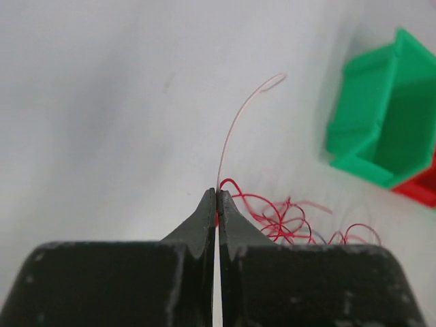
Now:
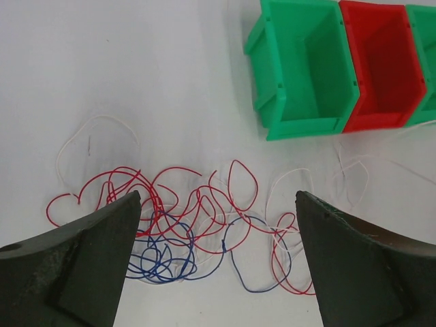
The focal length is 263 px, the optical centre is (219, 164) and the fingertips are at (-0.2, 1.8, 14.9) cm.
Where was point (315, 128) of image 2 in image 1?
[371, 174]
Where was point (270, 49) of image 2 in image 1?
[383, 83]
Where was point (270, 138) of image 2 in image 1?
[333, 165]
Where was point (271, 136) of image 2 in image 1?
[336, 164]
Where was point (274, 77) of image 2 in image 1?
[375, 111]
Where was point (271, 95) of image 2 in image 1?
[358, 126]
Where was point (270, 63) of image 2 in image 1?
[375, 95]
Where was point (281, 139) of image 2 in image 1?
[340, 169]
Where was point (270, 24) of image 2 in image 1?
[396, 60]
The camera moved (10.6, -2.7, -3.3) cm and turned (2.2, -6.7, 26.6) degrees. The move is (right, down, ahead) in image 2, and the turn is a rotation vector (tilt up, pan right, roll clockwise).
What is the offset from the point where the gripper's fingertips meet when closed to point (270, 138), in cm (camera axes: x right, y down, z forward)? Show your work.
Same point in image 1: (333, 165)
Lens distortion: small
Without the rotation = (333, 165) rotated by (-2.2, 6.7, -26.6) degrees = (360, 114)
Disparity in x = 360 - 270 = 90 px
Pixels from centre = 360 - 219 = 141 px
Depth = (focal length · move right - pixels from centre · move ahead) / disparity = (263 · 10.6 - 141 · (-3.3)) / 90 = (2787.8 - (-465.3)) / 90 = 3253.1 / 90 = 36.1 cm
Right of the camera = (x - centre x) · depth / focal length = (270 - 219) · 36.1 / 263 = 7.0 cm
Down from the camera = (y - centre y) · depth / focal length = (138 - 164) · 36.1 / 263 = -3.6 cm
Offset = (right, down, depth) - fingertips = (7.0, -3.6, 36.1) - (-0.2, 1.8, 14.9) = (7.2, -5.4, 21.2) cm
Between the fingers? no
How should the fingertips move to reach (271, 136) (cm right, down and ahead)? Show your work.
Same point in image 1: (336, 164)
Lens distortion: small
Without the rotation = (336, 164) rotated by (-2.2, 6.7, -26.6) degrees = (362, 111)
Disparity in x = 362 - 271 = 91 px
Pixels from centre = 362 - 219 = 143 px
Depth = (focal length · move right - pixels from centre · move ahead) / disparity = (263 · 10.6 - 143 · (-3.3)) / 91 = (2787.8 - (-471.9)) / 91 = 3259.7 / 91 = 35.8 cm
Right of the camera = (x - centre x) · depth / focal length = (271 - 219) · 35.8 / 263 = 7.1 cm
Down from the camera = (y - centre y) · depth / focal length = (136 - 164) · 35.8 / 263 = -3.8 cm
Offset = (right, down, depth) - fingertips = (7.1, -3.8, 35.8) - (-0.2, 1.8, 14.9) = (7.3, -5.6, 20.9) cm
Between the fingers? no
